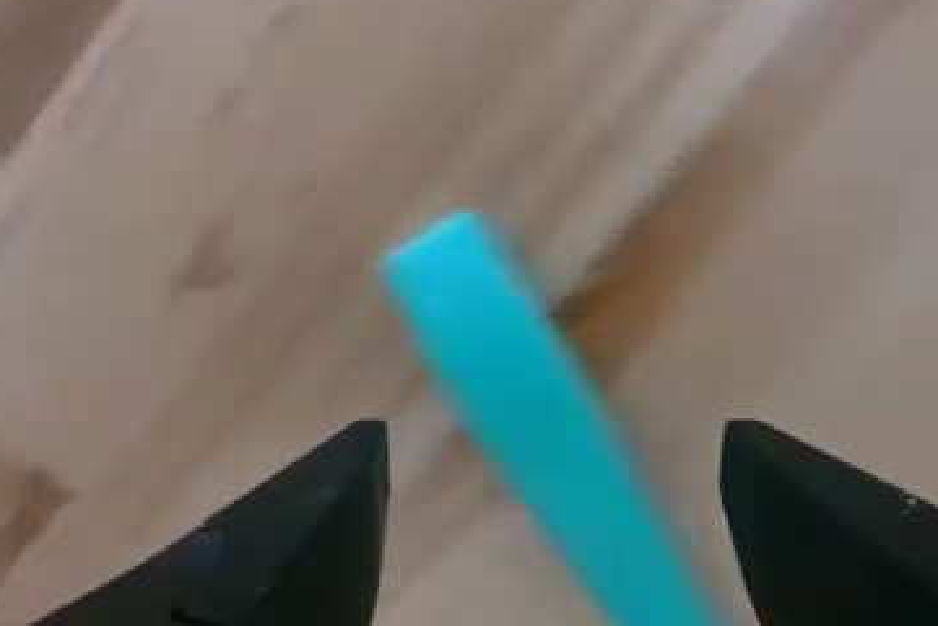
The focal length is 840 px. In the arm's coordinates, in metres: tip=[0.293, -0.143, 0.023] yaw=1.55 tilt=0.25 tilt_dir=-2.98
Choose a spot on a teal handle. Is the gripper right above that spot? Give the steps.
Teal handle: at (515, 383)
Where the gripper would land: (559, 412)
Gap right in the image ≈ -0.007 m
Gap up in the image ≈ 0.005 m
Image right, in the arm's axes = (cos(yaw), sin(yaw)) = (cos(1.55), sin(1.55)) = (0.021, 1.000)
Image up, in the arm's axes = (-sin(yaw), cos(yaw)) = (-1.000, 0.021)
Move = gap right * image right + gap up * image up = -0.007 * (0.021, 1.000) + 0.005 * (-1.000, 0.021) = (-0.005, -0.007) m
New position = tip + move = (0.293, -0.143) + (-0.005, -0.007) = (0.288, -0.150) m
Distance to move = sqrt((-0.005)^2 + (-0.007)^2) = 0.009 m
Lined up (within 0.02 m)? 0.009 < 0.02, so yes
